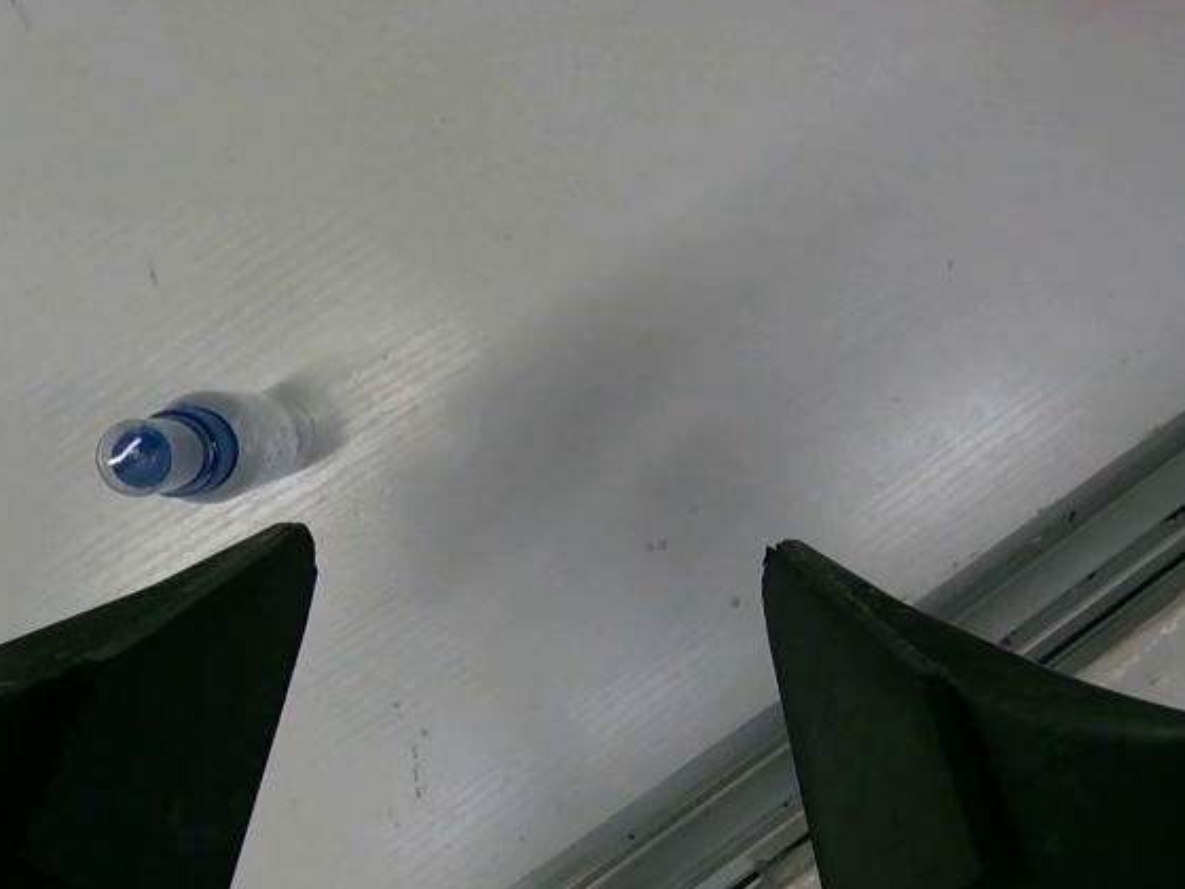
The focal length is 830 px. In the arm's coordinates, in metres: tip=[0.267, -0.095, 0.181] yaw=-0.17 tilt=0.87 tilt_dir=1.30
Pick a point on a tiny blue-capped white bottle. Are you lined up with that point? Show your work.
Tiny blue-capped white bottle: pixel (216, 445)
Going straight down, the gripper lands at: (501, 492)
Offset right in the image ~ -0.075 m
Offset up in the image ~ 0.018 m
Image right, in the arm's axes = (cos(yaw), sin(yaw)) = (cos(-0.17), sin(-0.17)) = (0.986, -0.169)
Image up, in the arm's axes = (-sin(yaw), cos(yaw)) = (0.169, 0.986)
Move = offset right * image right + offset up * image up = -0.075 * (0.986, -0.169) + 0.018 * (0.169, 0.986) = (-0.071, 0.030) m
Target = tip + move = (0.267, -0.095) + (-0.071, 0.030) = (0.196, -0.065) m
Distance to move = sqrt((-0.071)**2 + 0.030**2) = 0.077 m
Lined up (within 0.02 m)? 0.077 >= 0.02, so no
